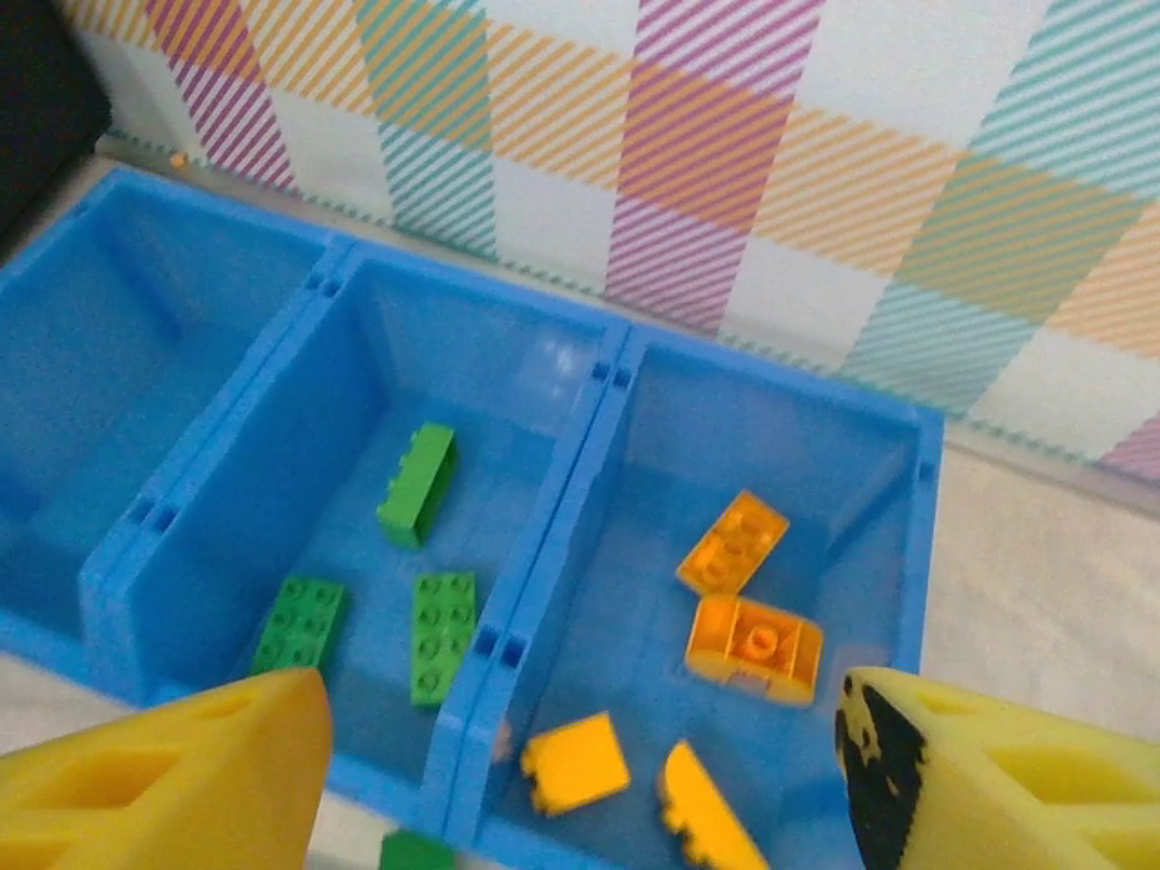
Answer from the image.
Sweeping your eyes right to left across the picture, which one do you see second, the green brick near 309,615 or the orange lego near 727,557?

the green brick

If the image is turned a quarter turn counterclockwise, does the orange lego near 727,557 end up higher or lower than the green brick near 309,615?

higher

